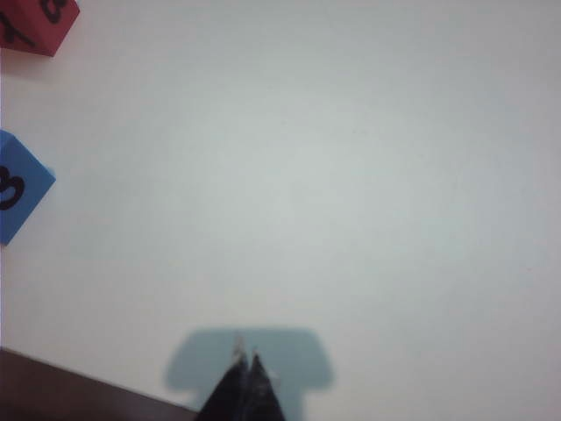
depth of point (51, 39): 30cm
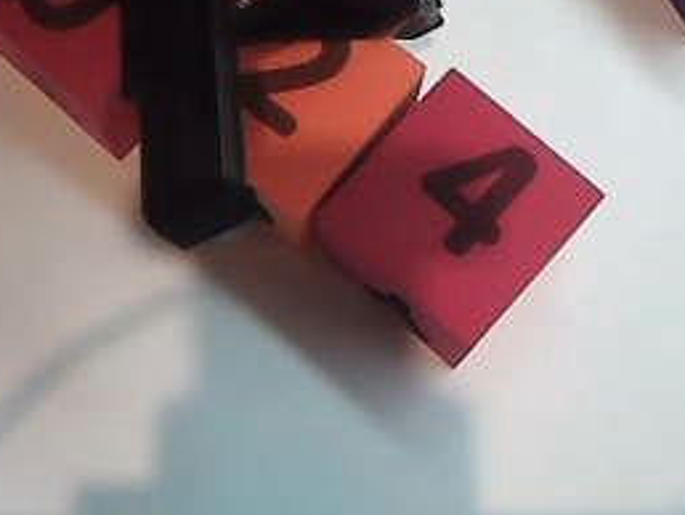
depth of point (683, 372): 33cm
